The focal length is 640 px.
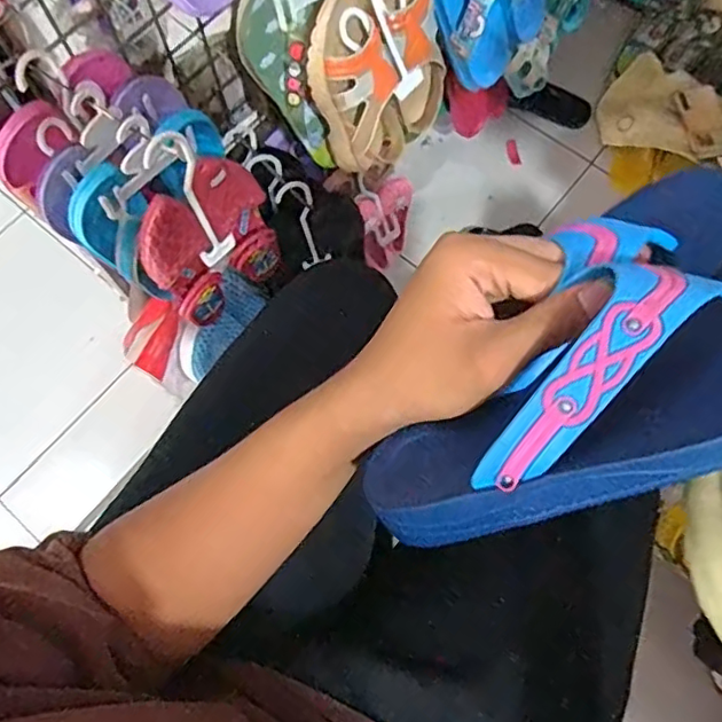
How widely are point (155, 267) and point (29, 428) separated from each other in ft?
3.210

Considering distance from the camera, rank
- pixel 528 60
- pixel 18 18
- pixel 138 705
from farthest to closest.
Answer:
pixel 528 60 → pixel 18 18 → pixel 138 705

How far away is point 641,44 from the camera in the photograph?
49.93 inches

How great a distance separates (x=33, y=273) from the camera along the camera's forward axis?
1.295m

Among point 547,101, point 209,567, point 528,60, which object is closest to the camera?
point 209,567

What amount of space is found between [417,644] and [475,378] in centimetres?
25.1

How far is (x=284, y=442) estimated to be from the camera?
33.4 cm

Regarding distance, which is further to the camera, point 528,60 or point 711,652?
point 528,60

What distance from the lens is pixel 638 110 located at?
1.253 m

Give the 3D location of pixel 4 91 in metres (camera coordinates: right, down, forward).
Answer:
(-0.329, -0.248, 0.585)

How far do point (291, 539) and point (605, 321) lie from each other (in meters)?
0.217

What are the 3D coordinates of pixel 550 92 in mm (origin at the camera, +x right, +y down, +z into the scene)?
(375, -532, 1274)

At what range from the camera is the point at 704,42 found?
50.41 inches

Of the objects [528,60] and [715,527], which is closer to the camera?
[715,527]

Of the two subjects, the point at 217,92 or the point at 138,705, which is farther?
the point at 217,92

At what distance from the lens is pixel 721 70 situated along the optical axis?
1294 mm

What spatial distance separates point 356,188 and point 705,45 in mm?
854

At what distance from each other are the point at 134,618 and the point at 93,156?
1.386 feet

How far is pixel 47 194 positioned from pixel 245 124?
386 millimetres

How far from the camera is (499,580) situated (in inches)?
18.14

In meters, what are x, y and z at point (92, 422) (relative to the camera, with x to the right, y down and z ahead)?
(-0.470, 0.107, 1.108)

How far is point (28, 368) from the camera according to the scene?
53.62 inches

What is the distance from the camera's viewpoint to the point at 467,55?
2.446 ft
